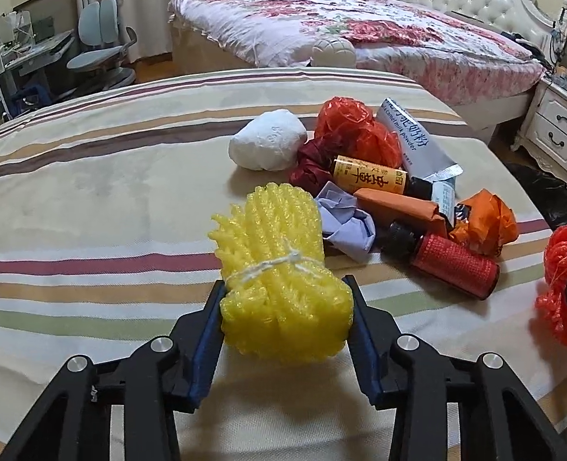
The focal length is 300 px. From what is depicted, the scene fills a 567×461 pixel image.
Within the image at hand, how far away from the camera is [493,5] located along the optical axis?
123.6cm

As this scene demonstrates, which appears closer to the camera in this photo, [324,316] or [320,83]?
[324,316]

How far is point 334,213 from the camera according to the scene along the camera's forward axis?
164mm

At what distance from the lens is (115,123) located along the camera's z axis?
272mm

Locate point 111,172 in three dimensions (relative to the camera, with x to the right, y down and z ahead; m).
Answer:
(-0.143, -0.046, 0.213)

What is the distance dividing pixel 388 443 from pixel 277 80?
1.216 feet

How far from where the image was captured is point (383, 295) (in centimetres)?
14.7

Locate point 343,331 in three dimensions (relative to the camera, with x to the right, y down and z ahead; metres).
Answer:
(0.021, 0.035, 0.098)

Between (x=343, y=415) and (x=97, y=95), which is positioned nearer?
(x=343, y=415)

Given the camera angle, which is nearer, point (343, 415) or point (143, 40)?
point (343, 415)

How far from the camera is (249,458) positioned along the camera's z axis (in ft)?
0.311

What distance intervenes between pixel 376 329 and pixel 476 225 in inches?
3.78

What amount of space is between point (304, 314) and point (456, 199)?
173mm

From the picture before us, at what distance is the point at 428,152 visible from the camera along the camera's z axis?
20.6 cm

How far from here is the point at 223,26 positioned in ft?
2.522

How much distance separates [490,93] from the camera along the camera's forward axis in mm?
910

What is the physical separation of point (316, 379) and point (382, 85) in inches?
14.23

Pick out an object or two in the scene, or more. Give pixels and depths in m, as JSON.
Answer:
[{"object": "striped table", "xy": [61, 227], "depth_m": 0.172}]
